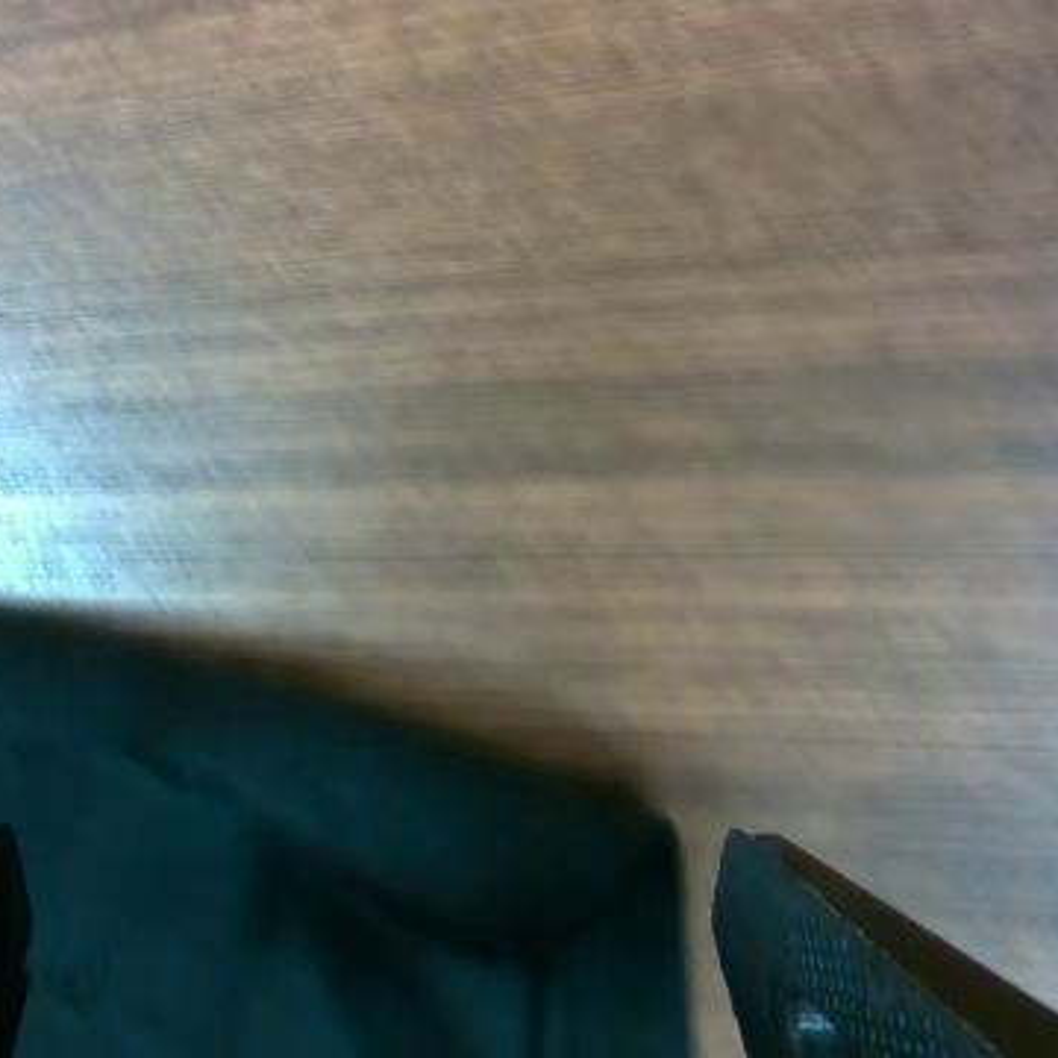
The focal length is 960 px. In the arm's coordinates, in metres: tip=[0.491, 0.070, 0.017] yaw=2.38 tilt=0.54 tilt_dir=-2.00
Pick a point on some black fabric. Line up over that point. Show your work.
Black fabric: pixel (327, 886)
Going straight down, the gripper lands at: (429, 822)
Error right in the picture: about -0.013 m
Error up in the picture: about -0.010 m
Picture right, in the arm's axes = (cos(yaw), sin(yaw)) = (cos(2.38), sin(2.38)) = (-0.724, 0.690)
Picture up, in the arm's axes = (-sin(yaw), cos(yaw)) = (-0.690, -0.724)
Move = error right * picture right + error up * picture up = -0.013 * (-0.724, 0.690) + (-0.010) * (-0.690, -0.724) = (0.016, -0.002) m
New position = tip + move = (0.491, 0.070) + (0.016, -0.002) = (0.507, 0.068) m
Distance to move = sqrt(0.016^2 + (-0.002)^2) = 0.016 m
Lined up before the move (within 0.02 m)? 0.016 < 0.02, so yes
